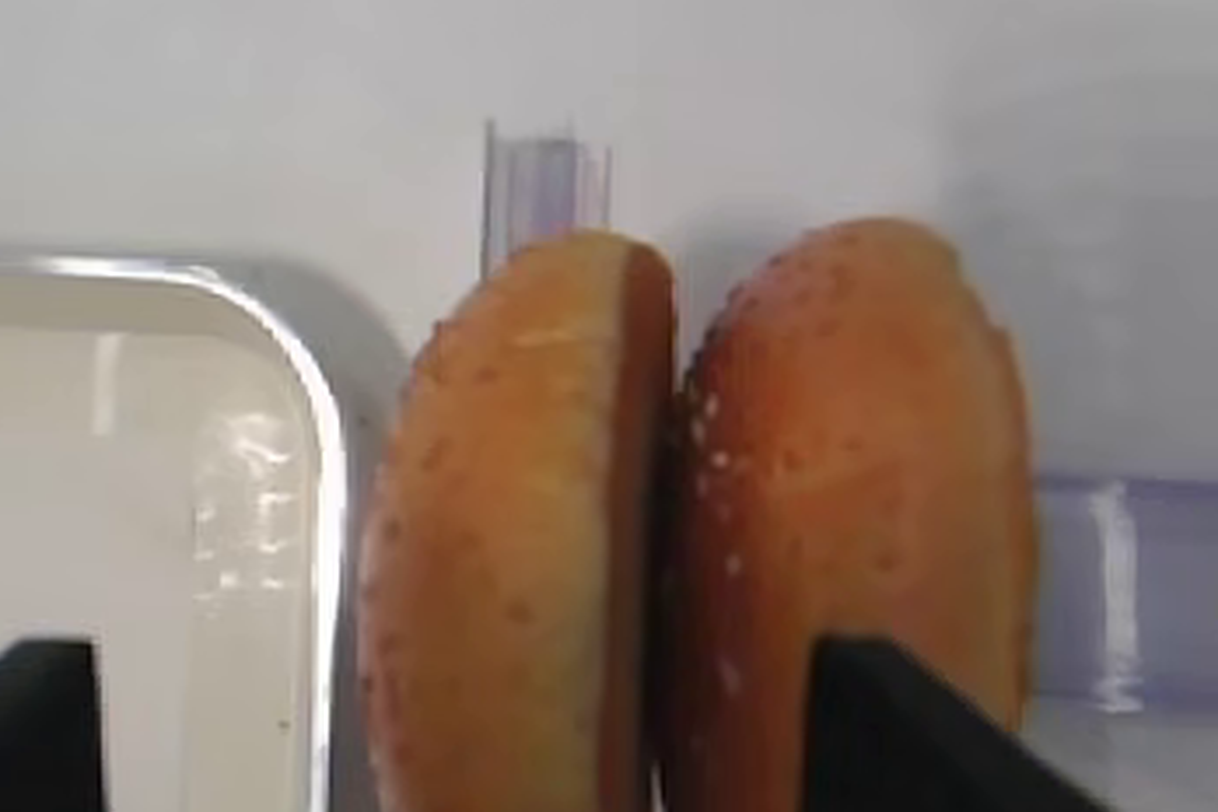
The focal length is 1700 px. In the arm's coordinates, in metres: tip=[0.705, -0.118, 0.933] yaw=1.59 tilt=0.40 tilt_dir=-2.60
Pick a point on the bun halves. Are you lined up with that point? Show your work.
Bun halves: at (708, 631)
Spot straight below the gripper: (524, 661)
Gap right in the picture ≈ 0.015 m
Gap up in the picture ≈ -0.001 m
Picture right, in the arm's axes = (cos(yaw), sin(yaw)) = (cos(1.59), sin(1.59)) = (-0.019, 1.000)
Picture up, in the arm's axes = (-sin(yaw), cos(yaw)) = (-1.000, -0.019)
Move = gap right × picture right + gap up × picture up = 0.015 × (-0.019, 1.000) + (-0.001) × (-1.000, -0.019) = (0.001, 0.015) m
Goal = tip + move = (0.705, -0.118) + (0.001, 0.015) = (0.706, -0.103) m
Distance to move = √(0.001² + 0.015²) = 0.015 m
Lined up (within 0.02 m)? 0.015 < 0.02, so yes
